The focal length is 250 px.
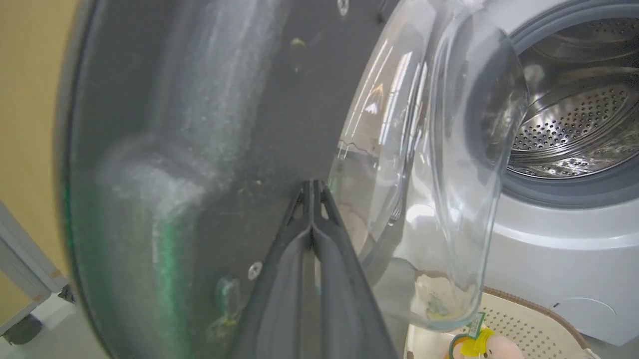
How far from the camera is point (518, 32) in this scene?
34.2cm

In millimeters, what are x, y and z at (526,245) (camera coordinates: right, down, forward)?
(422, 145, 467)

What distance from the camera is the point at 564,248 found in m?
0.43

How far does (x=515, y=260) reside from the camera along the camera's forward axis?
0.49m

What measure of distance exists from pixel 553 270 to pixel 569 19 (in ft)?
1.51

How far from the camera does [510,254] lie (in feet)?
1.61

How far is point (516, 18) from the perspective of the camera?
33.5cm

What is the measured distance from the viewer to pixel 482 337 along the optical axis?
42.7cm

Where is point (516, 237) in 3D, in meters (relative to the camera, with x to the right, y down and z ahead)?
(0.406, 0.129, 0.473)

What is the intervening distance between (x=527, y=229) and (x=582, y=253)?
0.318 ft

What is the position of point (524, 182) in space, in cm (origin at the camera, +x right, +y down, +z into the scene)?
(39.9, 1.8, 44.8)

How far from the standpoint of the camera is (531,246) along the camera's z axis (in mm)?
462

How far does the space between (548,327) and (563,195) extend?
0.840 feet

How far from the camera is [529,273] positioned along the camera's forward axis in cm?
49.1

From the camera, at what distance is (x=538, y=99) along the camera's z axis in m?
0.62

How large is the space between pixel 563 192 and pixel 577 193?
0.063ft
